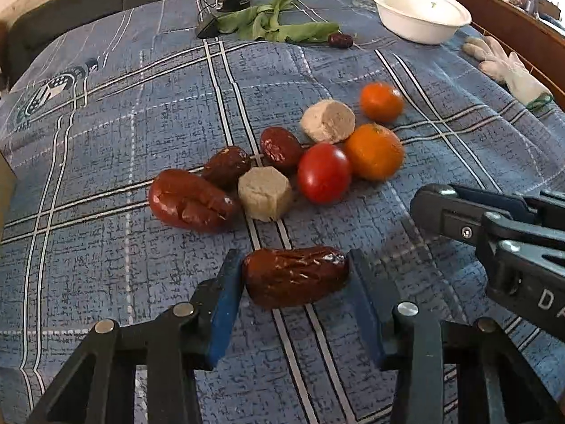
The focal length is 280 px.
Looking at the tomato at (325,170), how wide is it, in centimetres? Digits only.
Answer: 2.8
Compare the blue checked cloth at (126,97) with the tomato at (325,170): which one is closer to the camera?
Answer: tomato
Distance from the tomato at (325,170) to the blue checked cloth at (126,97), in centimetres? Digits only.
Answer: 19.7
